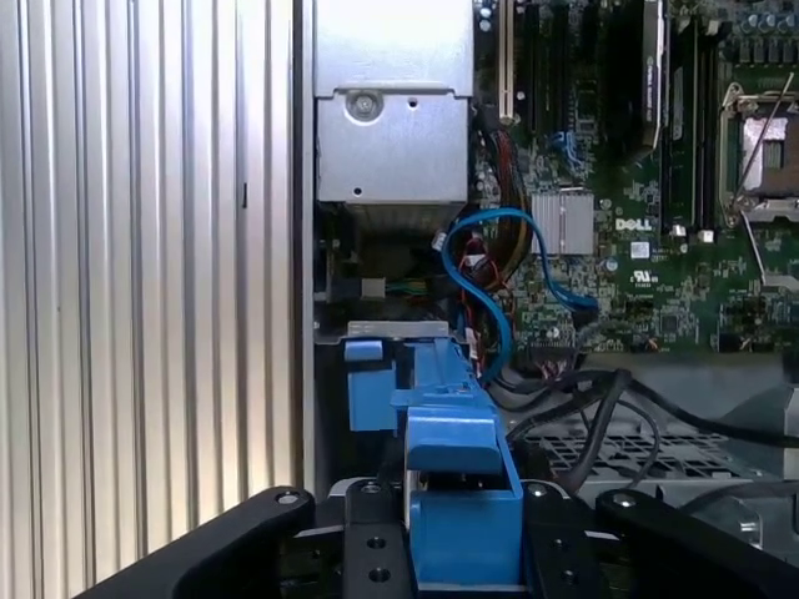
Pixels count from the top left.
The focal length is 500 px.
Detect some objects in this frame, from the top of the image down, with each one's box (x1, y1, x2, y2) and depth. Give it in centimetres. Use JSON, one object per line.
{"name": "silver metal power supply", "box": [315, 0, 474, 233], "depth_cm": 20.0}
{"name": "green motherboard", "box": [509, 2, 799, 353], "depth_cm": 33.8}
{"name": "black cable", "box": [629, 379, 799, 448], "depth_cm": 28.4}
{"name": "black cable", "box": [488, 379, 546, 413], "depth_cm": 36.6}
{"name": "black cable", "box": [617, 399, 662, 489], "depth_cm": 27.8}
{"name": "black cable", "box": [679, 480, 799, 515], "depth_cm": 24.5}

